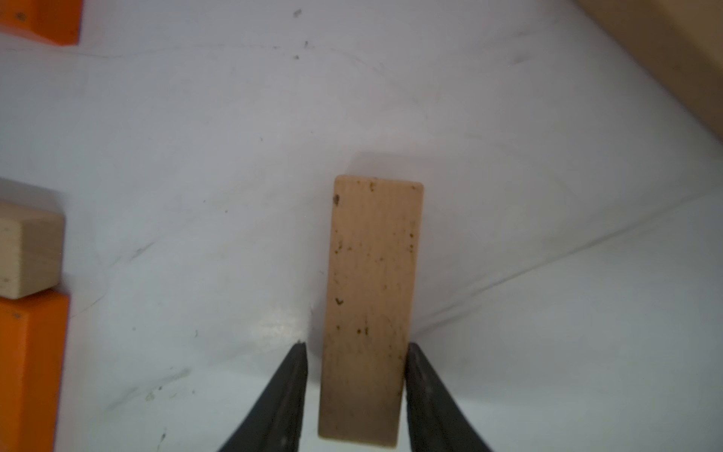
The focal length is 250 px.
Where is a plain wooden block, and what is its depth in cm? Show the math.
Position in the image: (350, 380)
Opposite edges: (326, 306), (410, 315)
Apparent size = √((410 − 326)² + (315 − 306)²) = 84 px
True size ≈ 2.6 cm
Depth = focal length × true size ÷ apparent size = 250 × 2.6 ÷ 84 = 7.7 cm
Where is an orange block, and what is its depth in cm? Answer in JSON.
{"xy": [58, 21], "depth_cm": 8.5}
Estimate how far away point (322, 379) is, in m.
0.081
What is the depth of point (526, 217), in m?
0.090
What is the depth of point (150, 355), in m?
0.105
